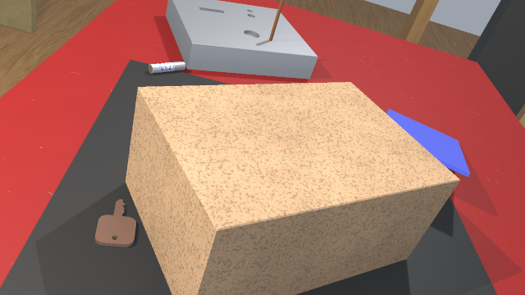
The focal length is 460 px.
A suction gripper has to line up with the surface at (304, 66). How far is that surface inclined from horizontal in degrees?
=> 90
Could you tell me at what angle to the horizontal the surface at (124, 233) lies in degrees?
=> 0
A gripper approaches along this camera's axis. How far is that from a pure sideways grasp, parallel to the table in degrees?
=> 34
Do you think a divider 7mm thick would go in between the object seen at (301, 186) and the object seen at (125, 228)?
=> No
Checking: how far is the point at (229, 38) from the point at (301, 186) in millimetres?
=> 350
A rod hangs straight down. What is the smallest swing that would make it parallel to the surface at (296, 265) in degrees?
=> 0
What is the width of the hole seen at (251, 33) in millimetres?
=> 22
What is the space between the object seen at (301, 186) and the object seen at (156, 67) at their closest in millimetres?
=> 171
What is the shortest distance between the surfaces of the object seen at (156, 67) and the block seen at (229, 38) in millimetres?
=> 8
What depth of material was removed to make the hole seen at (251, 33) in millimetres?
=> 5
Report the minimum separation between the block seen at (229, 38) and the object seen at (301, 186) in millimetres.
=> 174
